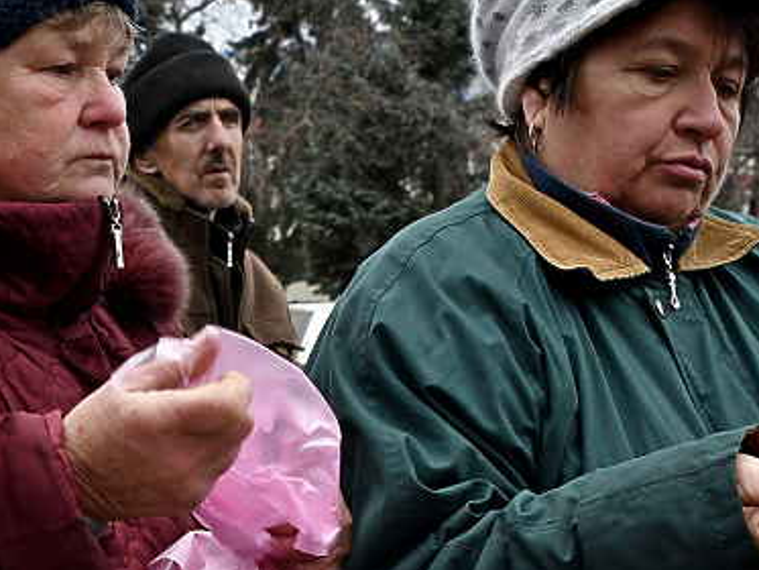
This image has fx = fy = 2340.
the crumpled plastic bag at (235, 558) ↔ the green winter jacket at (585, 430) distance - 1.0 ft
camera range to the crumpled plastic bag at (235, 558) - 6.2 ft
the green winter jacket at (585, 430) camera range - 6.4 ft
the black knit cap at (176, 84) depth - 14.0 ft
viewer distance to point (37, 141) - 6.3 ft
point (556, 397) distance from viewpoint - 6.4 ft
